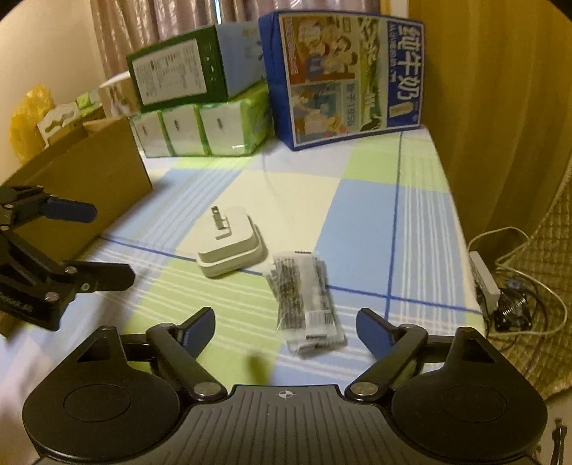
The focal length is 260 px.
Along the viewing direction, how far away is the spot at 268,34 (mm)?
303 mm
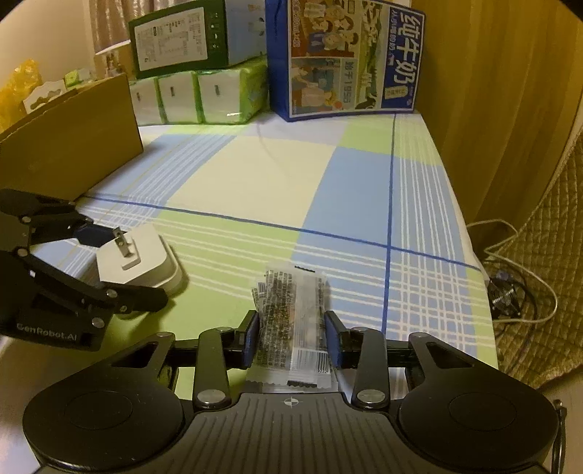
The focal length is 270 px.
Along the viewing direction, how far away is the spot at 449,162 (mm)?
565 mm
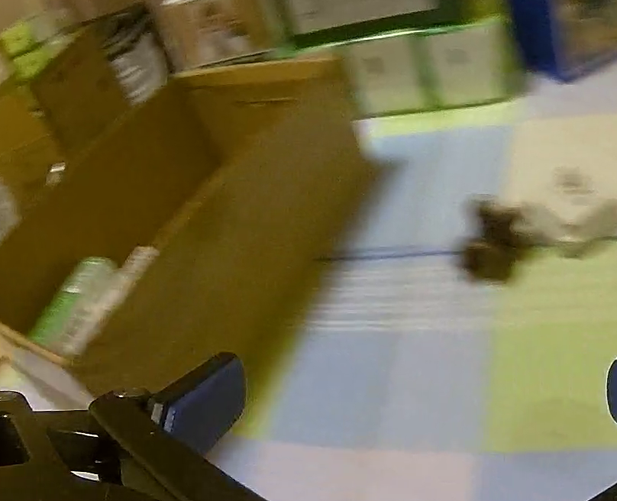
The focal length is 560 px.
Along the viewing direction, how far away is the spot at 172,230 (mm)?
352 mm
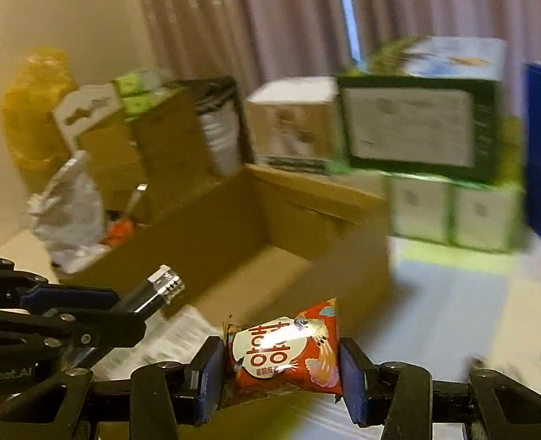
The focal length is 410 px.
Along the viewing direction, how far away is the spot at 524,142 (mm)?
466 mm
